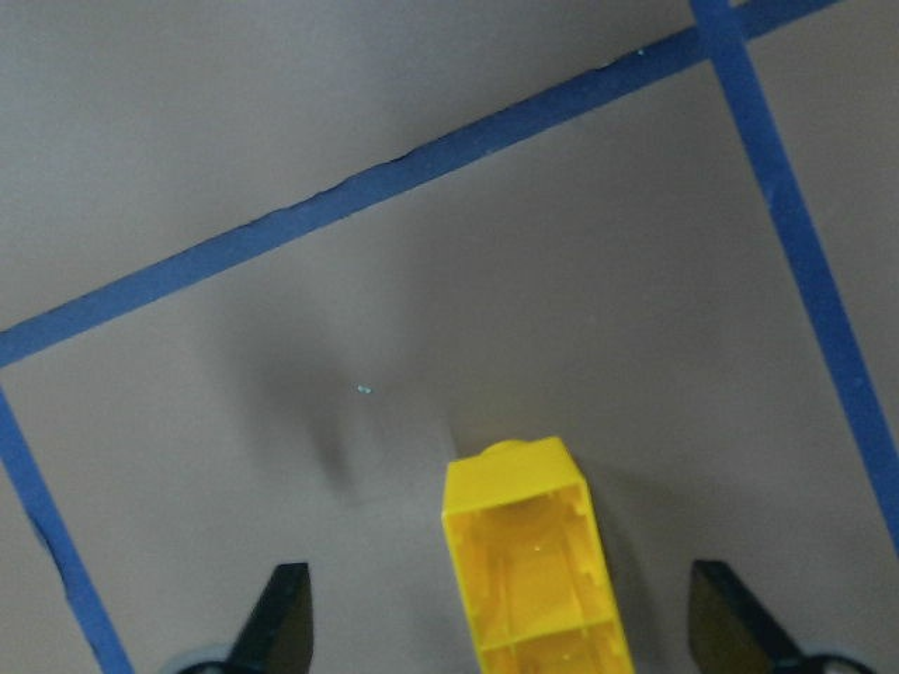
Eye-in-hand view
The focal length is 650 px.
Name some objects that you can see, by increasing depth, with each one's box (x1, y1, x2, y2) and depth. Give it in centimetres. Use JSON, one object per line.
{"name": "yellow plastic block", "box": [442, 438, 634, 674], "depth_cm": 15.6}
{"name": "blue tape", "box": [691, 0, 899, 552], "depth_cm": 17.7}
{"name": "blue tape", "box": [0, 0, 837, 368], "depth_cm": 18.0}
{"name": "blue tape", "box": [0, 389, 133, 674], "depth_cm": 19.9}

